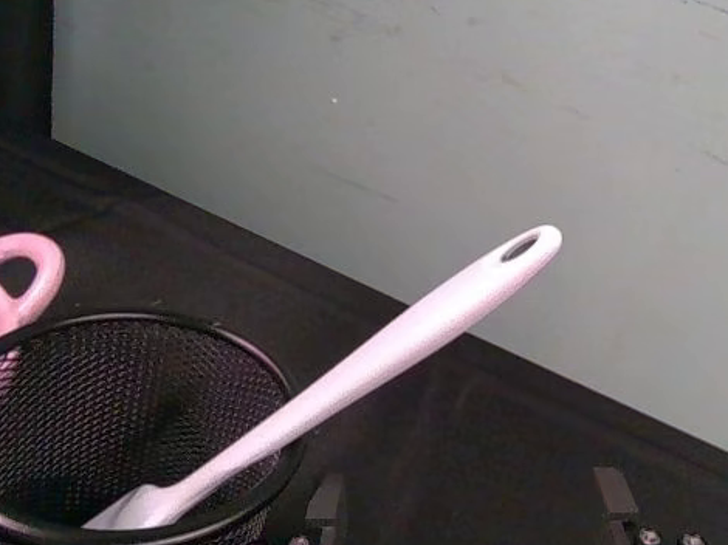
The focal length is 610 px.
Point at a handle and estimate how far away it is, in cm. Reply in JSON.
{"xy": [467, 296], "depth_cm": 15.6}
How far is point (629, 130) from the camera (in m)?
0.655
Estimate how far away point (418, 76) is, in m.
0.701
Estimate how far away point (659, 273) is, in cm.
70.2
